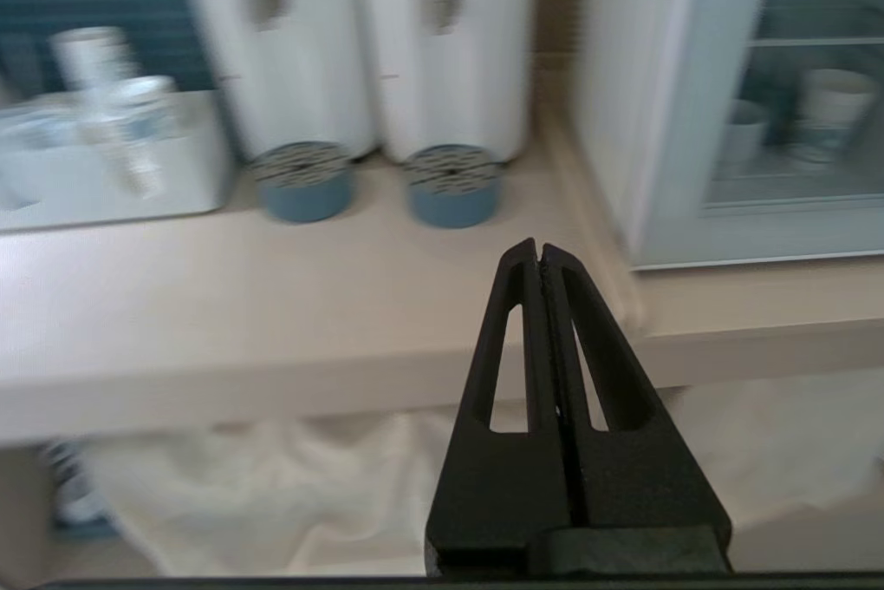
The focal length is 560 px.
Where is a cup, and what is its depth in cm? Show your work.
Location: (838, 90)
Endpoints: (824, 166), (843, 70)
Span in the image = √((843 − 824)² + (166 − 70)²) = 98 px
Physical span ≈ 10.9 cm
Depth = focal length × physical span / span in the image = 560 × 10.9 / 98 = 62.3 cm
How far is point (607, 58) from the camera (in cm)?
63.9
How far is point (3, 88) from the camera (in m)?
0.700
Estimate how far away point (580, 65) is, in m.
0.756
